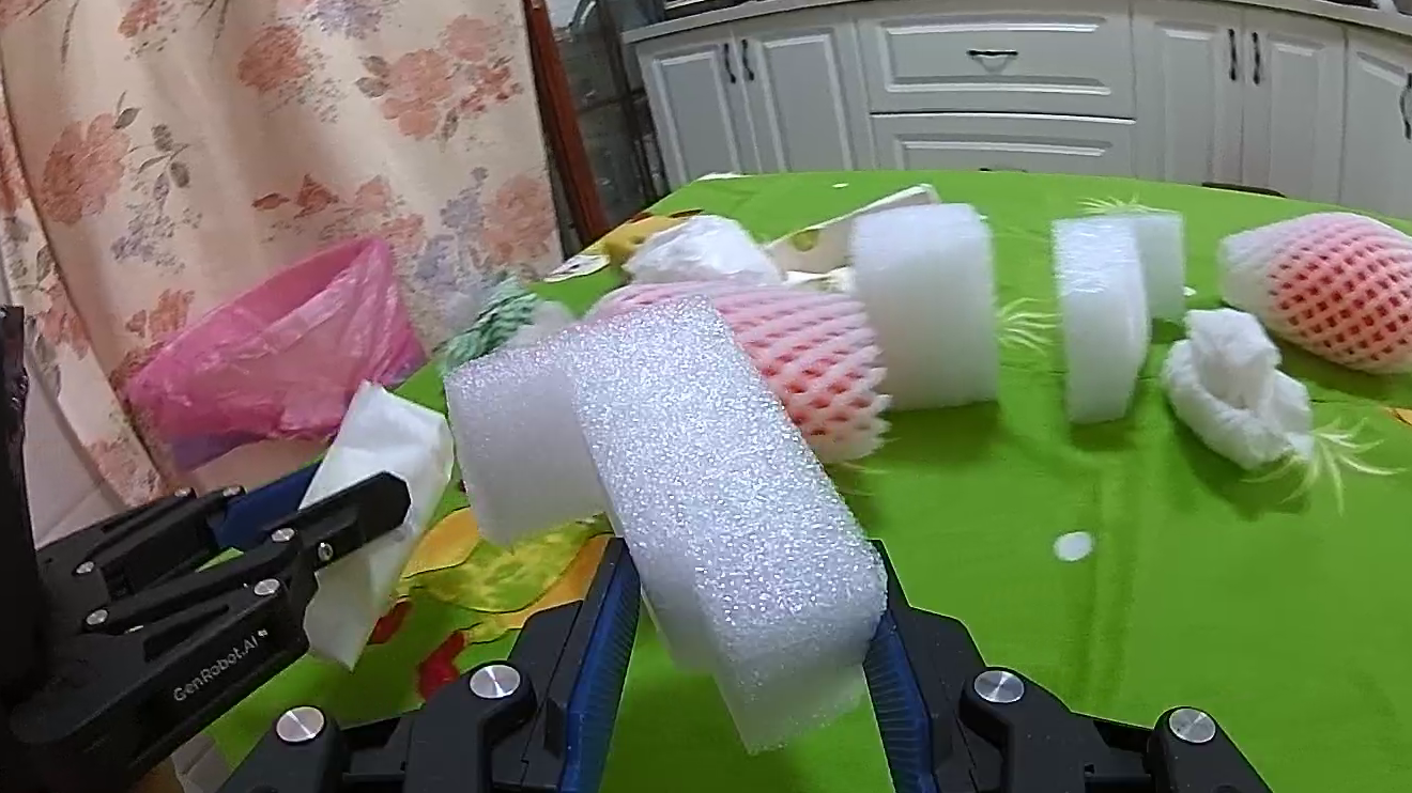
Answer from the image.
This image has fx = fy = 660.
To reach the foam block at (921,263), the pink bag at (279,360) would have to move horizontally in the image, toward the right.
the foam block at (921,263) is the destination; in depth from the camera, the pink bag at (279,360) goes closer
